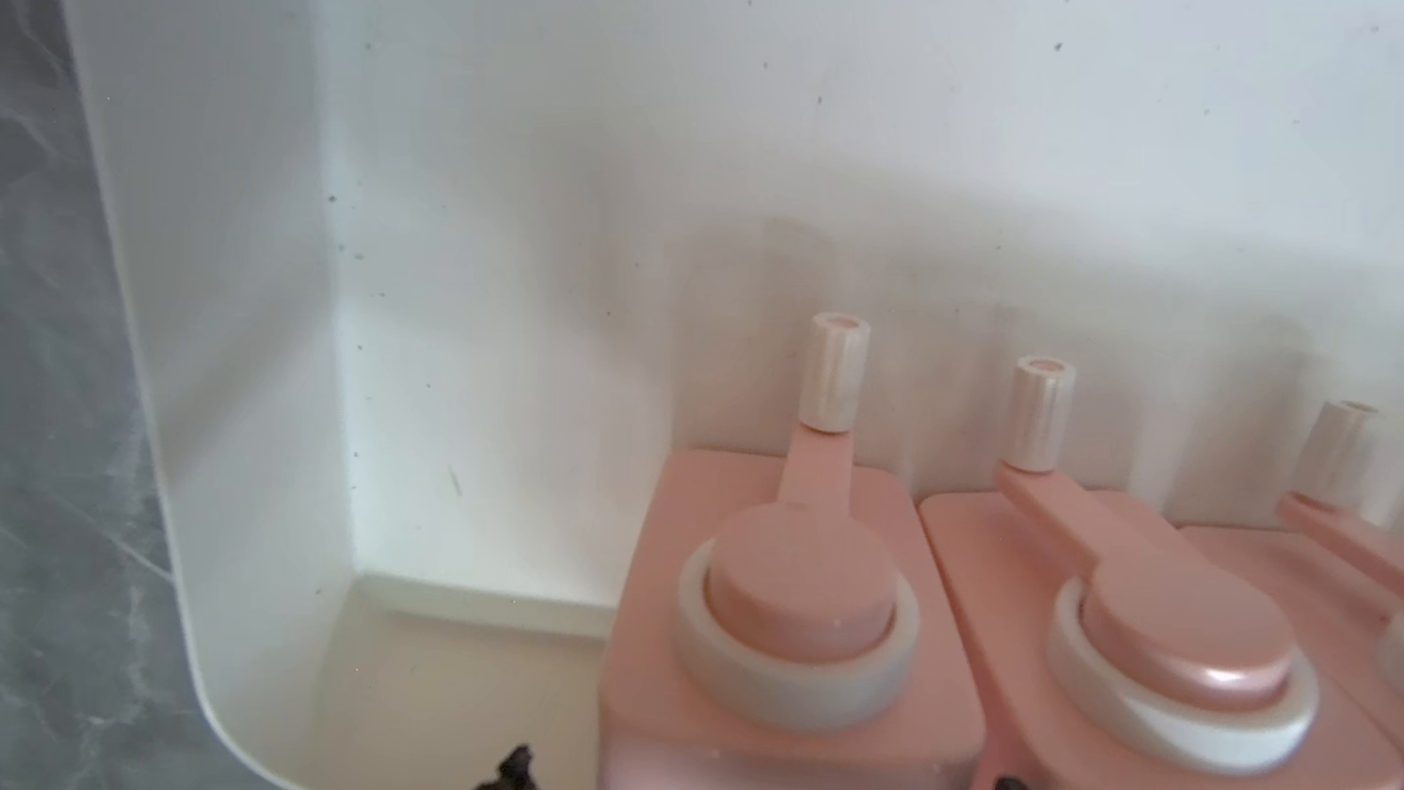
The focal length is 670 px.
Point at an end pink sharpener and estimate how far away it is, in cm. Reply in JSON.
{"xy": [787, 690], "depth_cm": 8.4}
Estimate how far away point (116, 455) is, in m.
0.152
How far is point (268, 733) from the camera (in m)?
0.137
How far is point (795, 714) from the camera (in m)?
0.085
